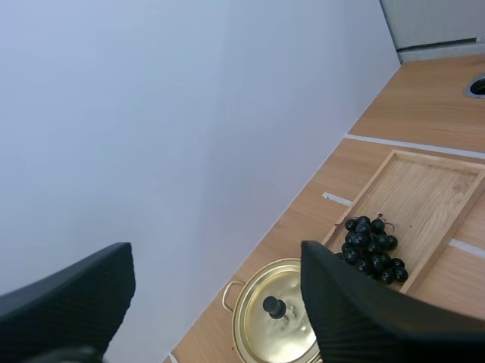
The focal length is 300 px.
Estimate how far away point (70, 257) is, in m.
0.442
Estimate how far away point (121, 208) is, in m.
0.468
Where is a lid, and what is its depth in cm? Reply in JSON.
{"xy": [273, 332], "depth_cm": 41.4}
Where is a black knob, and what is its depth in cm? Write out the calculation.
Position in the image: (275, 306)
Edge pixels: (263, 302), (284, 312)
Apparent size = sqrt((284 - 263)^2 + (312 - 302)^2) = 23 px
Actual size: about 3.3 cm
Distance from the camera = focal length * actual size / apparent size = 300 * 3.3 / 23 = 43.0 cm
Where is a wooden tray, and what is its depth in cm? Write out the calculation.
Position in the image: (425, 194)
Edge pixels: (370, 180), (450, 238)
Apparent size = sqrt((450 - 370)^2 + (238 - 180)^2) = 99 px
Actual size: about 16.6 cm
Distance from the camera = focal length * actual size / apparent size = 300 * 16.6 / 99 = 50.3 cm
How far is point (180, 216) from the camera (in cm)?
53.0
